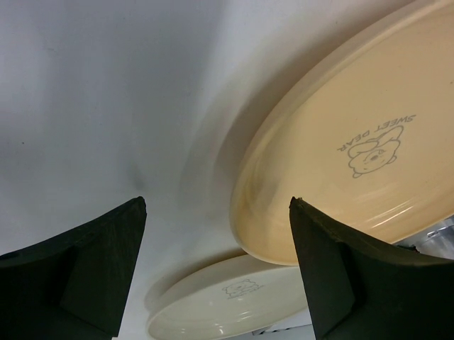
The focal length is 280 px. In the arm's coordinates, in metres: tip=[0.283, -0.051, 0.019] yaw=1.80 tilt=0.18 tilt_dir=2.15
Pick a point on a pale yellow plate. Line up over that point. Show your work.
Pale yellow plate: at (357, 142)
Going straight down, the gripper lands at: (212, 181)
Gap right in the picture ≈ 0.085 m
Gap up in the picture ≈ 0.015 m
Picture right, in the arm's axes = (cos(yaw), sin(yaw)) = (cos(1.80), sin(1.80)) = (-0.227, 0.974)
Picture up, in the arm's axes = (-sin(yaw), cos(yaw)) = (-0.974, -0.227)
Move = gap right × picture right + gap up × picture up = 0.085 × (-0.227, 0.974) + 0.015 × (-0.974, -0.227) = (-0.034, 0.079) m
Target = tip + move = (0.283, -0.051) + (-0.034, 0.079) = (0.249, 0.028) m
Distance to move = √((-0.034)² + 0.079²) = 0.086 m
Lined up already (within 0.02 m)? 0.086 ≥ 0.02, so no
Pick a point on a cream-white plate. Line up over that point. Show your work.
Cream-white plate: at (238, 295)
Going straight down, the gripper lands at: (212, 181)
Gap right in the picture ≈ 0.018 m
Gap up in the picture ≈ -0.199 m
Picture right, in the arm's axes = (cos(yaw), sin(yaw)) = (cos(1.80), sin(1.80)) = (-0.227, 0.974)
Picture up, in the arm's axes = (-sin(yaw), cos(yaw)) = (-0.974, -0.227)
Move = gap right × picture right + gap up × picture up = 0.018 × (-0.227, 0.974) + (-0.199) × (-0.974, -0.227) = (0.190, 0.063) m
Target = tip + move = (0.283, -0.051) + (0.190, 0.063) = (0.473, 0.012) m
Distance to move = √(0.190² + 0.063²) = 0.200 m
Lined up already (within 0.02 m)? 0.200 ≥ 0.02, so no
